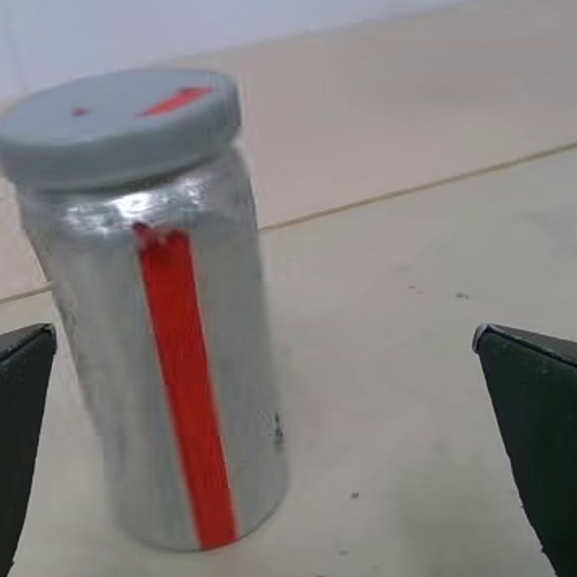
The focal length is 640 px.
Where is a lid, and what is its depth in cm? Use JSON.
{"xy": [115, 128], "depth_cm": 10.5}
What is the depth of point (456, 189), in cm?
31.3
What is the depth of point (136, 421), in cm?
13.4
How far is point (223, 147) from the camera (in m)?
0.109
